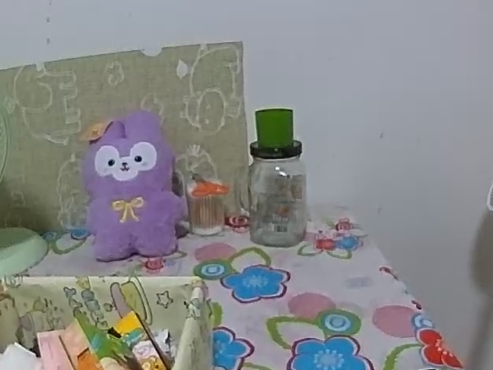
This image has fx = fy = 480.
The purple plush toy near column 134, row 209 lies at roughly 655 mm from the camera.
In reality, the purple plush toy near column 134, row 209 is 117 mm wide.
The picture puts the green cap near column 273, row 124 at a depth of 614 mm.
